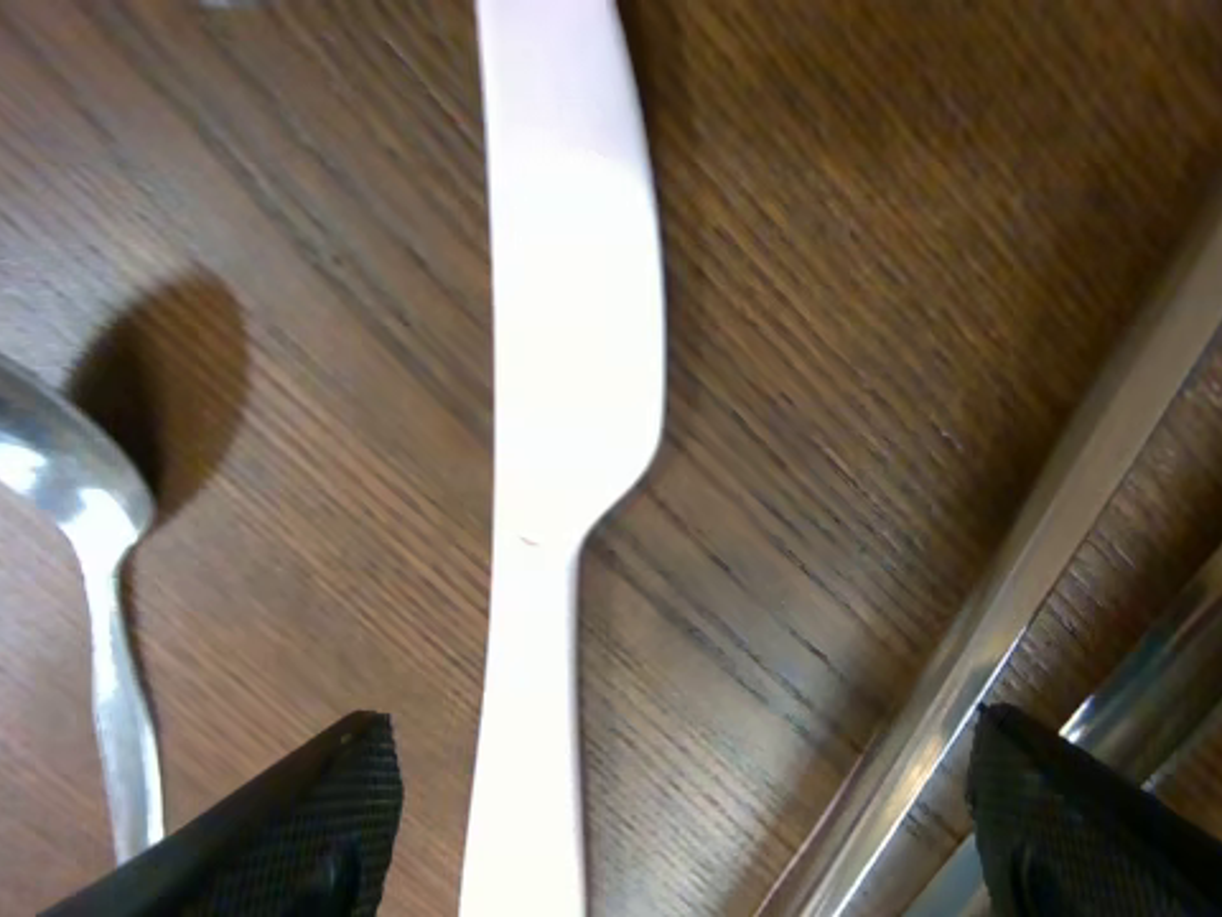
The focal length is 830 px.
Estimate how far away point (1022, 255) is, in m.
0.10
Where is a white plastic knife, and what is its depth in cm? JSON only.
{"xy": [571, 177], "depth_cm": 10.0}
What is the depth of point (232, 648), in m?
0.13
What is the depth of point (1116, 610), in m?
0.11
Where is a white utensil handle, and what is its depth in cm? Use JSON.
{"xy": [525, 836], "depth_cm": 13.5}
